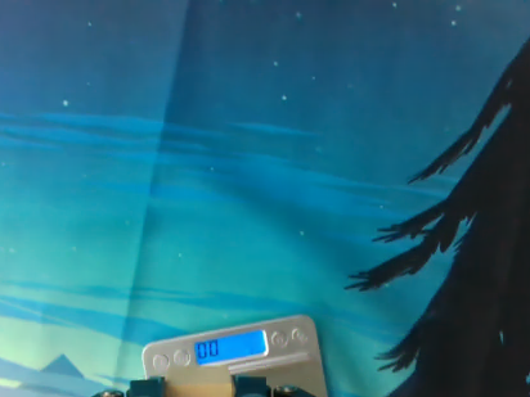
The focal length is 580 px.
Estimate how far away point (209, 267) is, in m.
0.350
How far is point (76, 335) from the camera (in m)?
0.348
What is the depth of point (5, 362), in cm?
34.6
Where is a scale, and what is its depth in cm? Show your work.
Position in the image: (269, 348)
Opposite edges: (172, 339), (321, 358)
Size in pixels = √((321 - 172)² + (358 - 339)²) = 150 px
Physical size ≈ 9.0 cm
Distance from the camera = focal length × physical size / size in pixels = 580 × 9.0 / 150 = 34.8 cm
